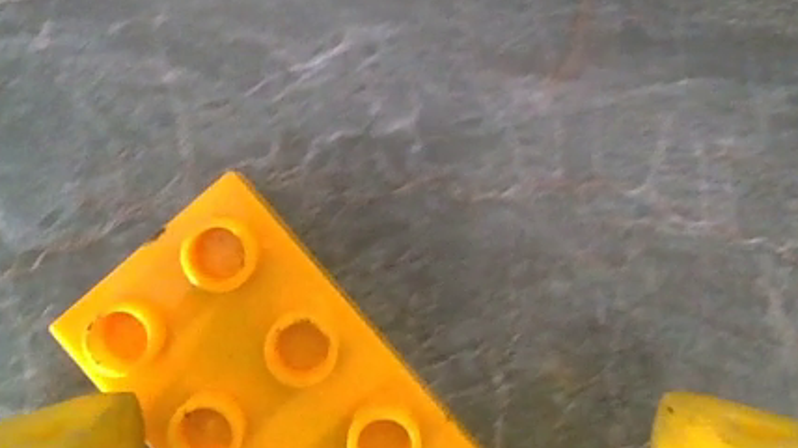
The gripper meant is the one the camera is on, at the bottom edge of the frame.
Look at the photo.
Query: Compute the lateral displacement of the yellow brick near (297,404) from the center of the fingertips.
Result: 1.3 cm to the left
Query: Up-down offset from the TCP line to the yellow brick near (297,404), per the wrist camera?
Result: 0.3 cm up
